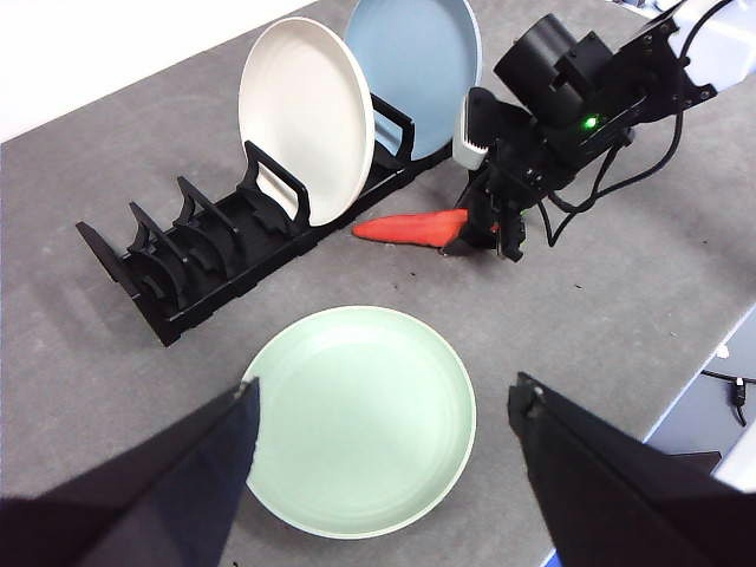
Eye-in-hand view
Operator: Estimate depth: the black plate rack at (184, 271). Reply in plain English.
Robot: Roughly 52.5 centimeters from the viewpoint.
Operator: Horizontal alignment with the black plate rack requires moving which way, left or right? Reply in plain English.
Robot: Left!
